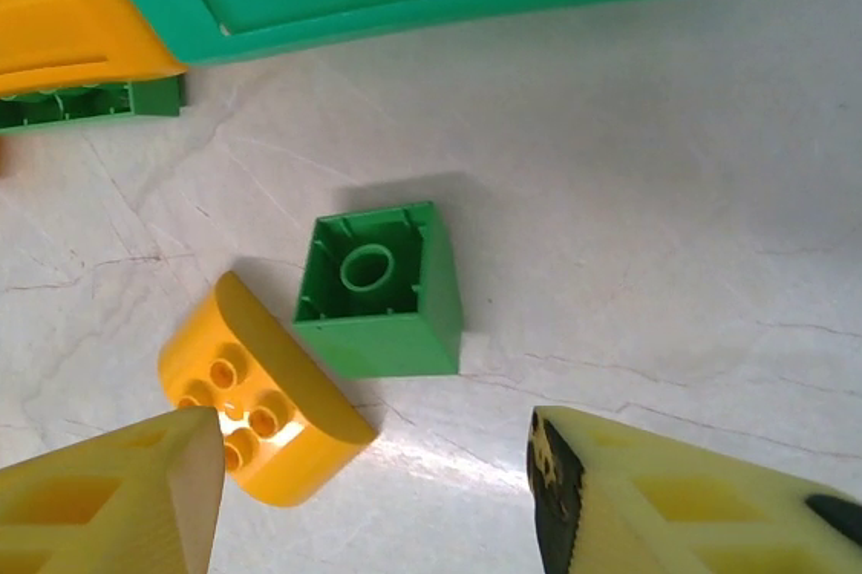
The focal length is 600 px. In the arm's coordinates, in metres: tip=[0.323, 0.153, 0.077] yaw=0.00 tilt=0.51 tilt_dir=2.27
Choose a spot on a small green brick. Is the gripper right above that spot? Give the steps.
Small green brick: pixel (380, 290)
Where the gripper would land: (443, 352)
Offset right in the picture ≈ -0.014 m
Offset up in the picture ≈ 0.014 m
Picture right, in the arm's axes = (cos(yaw), sin(yaw)) = (cos(0.00), sin(0.00)) = (1.000, 0.000)
Picture up, in the arm's axes = (-sin(yaw), cos(yaw)) = (0.000, 1.000)
Move = offset right * picture right + offset up * picture up = -0.014 * (1.000, 0.000) + 0.014 * (0.000, 1.000) = (-0.014, 0.014) m
New position = tip + move = (0.323, 0.153) + (-0.014, 0.014) = (0.309, 0.167) m
Distance to move = sqrt((-0.014)^2 + 0.014^2) = 0.01980 m
Lined up (within 0.02 m)? 0.01980 < 0.02, so yes
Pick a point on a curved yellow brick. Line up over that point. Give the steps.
Curved yellow brick: pixel (262, 395)
Where the gripper would land: (443, 352)
Offset right in the picture ≈ -0.048 m
Offset up in the picture ≈ -0.016 m
Picture right, in the arm's axes = (cos(yaw), sin(yaw)) = (cos(0.00), sin(0.00)) = (1.000, 0.000)
Picture up, in the arm's axes = (-sin(yaw), cos(yaw)) = (0.000, 1.000)
Move = offset right * picture right + offset up * picture up = -0.048 * (1.000, 0.000) + (-0.016) * (0.000, 1.000) = (-0.048, -0.016) m
New position = tip + move = (0.323, 0.153) + (-0.048, -0.016) = (0.275, 0.137) m
Distance to move = sqrt((-0.048)^2 + (-0.016)^2) = 0.051 m
Lined up already (within 0.02 m)? 0.051 >= 0.02, so no
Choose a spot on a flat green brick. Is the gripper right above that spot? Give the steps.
Flat green brick: pixel (74, 107)
Where the gripper would land: (443, 352)
Offset right in the picture ≈ -0.105 m
Offset up in the picture ≈ 0.060 m
Picture right, in the arm's axes = (cos(yaw), sin(yaw)) = (cos(0.00), sin(0.00)) = (1.000, 0.000)
Picture up, in the arm's axes = (-sin(yaw), cos(yaw)) = (0.000, 1.000)
Move = offset right * picture right + offset up * picture up = -0.105 * (1.000, 0.000) + 0.060 * (0.000, 1.000) = (-0.105, 0.060) m
New position = tip + move = (0.323, 0.153) + (-0.105, 0.060) = (0.218, 0.213) m
Distance to move = sqrt((-0.105)^2 + 0.060^2) = 0.121 m
Lined up (within 0.02 m)? 0.121 >= 0.02, so no
